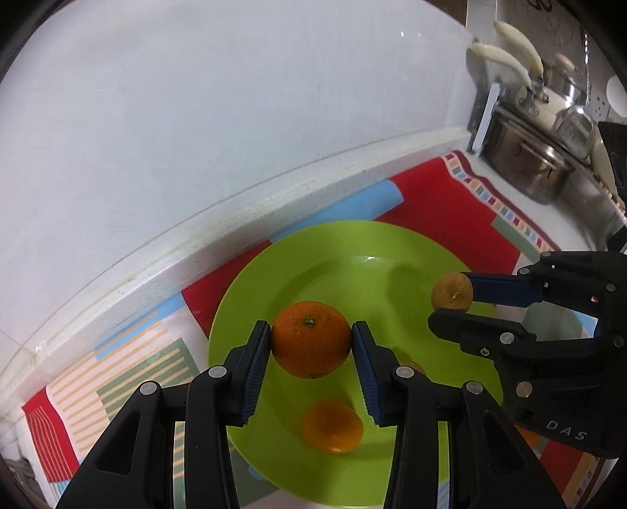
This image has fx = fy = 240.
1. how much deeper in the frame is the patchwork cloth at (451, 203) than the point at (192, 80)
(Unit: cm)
16.0 cm.
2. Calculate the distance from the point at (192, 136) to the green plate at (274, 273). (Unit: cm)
11.4 cm.
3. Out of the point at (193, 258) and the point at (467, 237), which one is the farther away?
The point at (467, 237).
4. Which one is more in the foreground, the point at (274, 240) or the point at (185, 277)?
The point at (185, 277).
